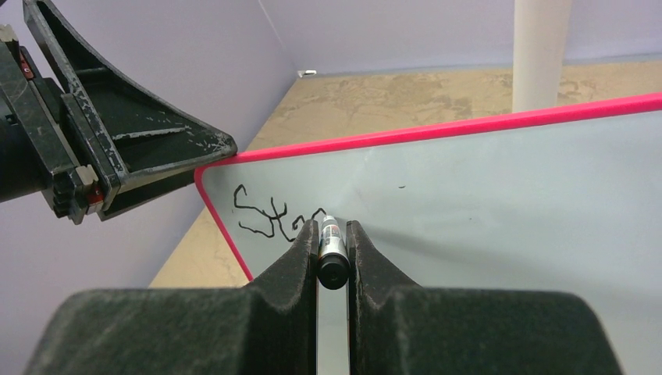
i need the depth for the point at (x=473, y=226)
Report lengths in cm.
19.7 cm
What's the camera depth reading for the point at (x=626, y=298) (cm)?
19.0 cm
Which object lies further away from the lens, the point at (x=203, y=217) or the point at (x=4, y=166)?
the point at (x=203, y=217)
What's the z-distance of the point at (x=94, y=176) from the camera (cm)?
16.2 cm
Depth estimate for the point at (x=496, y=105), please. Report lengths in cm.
54.2 cm
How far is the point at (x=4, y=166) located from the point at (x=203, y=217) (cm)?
51.4 cm
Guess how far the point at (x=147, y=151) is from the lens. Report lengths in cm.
18.8 cm
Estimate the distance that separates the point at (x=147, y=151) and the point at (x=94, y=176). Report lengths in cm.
3.2 cm
